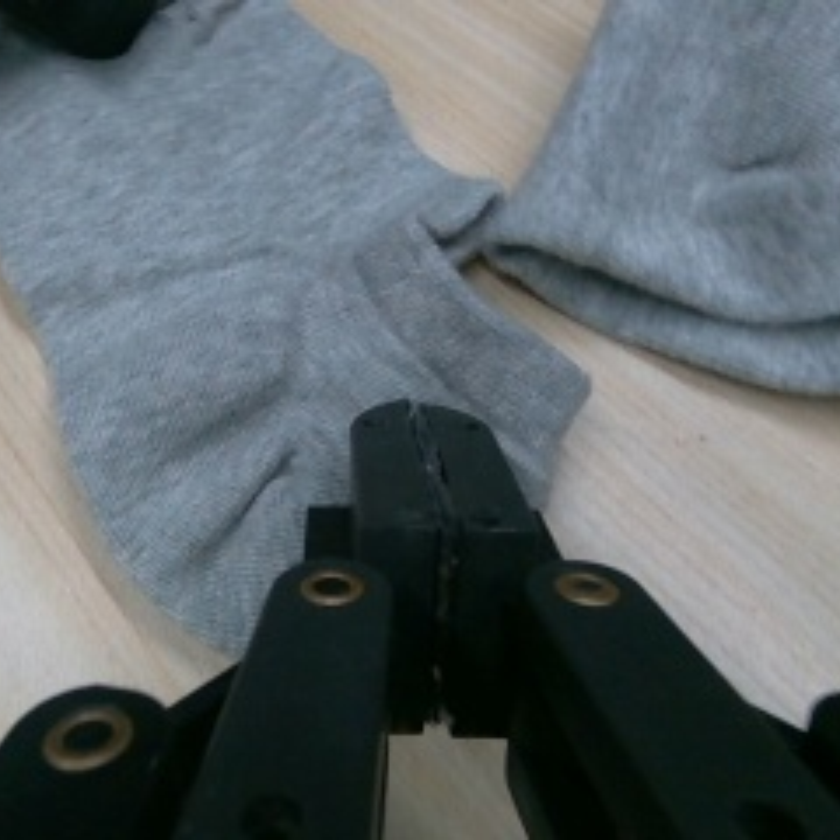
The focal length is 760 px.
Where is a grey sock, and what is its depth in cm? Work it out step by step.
Location: (229, 218)
Endpoints: (50, 364), (444, 174)
Apparent size = √((444 − 50)² + (364 − 174)²) = 437 px
Physical size ≈ 7.4 cm
Distance from the camera = focal length × physical size / apparent size = 760 × 7.4 / 437 = 12.9 cm
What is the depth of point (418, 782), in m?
0.100
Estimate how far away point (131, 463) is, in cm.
10.0
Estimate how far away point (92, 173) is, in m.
0.141
